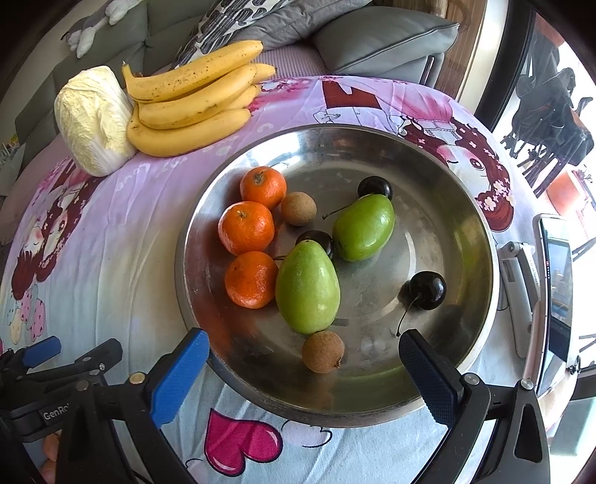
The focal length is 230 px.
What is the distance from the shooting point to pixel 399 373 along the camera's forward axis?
0.406 feet

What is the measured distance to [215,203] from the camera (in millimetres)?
167

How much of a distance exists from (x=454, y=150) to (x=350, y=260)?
0.21 m

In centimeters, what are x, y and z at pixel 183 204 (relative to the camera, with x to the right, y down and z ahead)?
(-11.3, -5.6, 19.2)

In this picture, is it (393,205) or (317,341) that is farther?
(393,205)

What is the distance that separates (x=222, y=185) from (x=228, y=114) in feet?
0.44

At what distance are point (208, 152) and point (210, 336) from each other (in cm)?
20.5

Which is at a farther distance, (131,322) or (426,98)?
(426,98)

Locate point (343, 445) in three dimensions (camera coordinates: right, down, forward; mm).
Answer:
(26, 114, 107)

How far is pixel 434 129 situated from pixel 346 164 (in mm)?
161

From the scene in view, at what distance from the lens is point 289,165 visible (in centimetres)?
19.6

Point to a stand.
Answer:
[517, 305]

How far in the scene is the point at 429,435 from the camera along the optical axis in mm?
103

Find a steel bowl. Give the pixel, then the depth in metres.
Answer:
(454,208), 0.160 metres

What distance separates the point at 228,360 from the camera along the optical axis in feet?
0.38

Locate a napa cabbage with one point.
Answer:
(93, 119)

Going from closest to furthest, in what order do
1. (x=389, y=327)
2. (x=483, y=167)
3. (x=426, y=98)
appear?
1. (x=389, y=327)
2. (x=483, y=167)
3. (x=426, y=98)

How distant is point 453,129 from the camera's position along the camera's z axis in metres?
0.23

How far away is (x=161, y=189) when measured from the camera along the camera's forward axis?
206mm

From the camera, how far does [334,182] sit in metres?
0.20
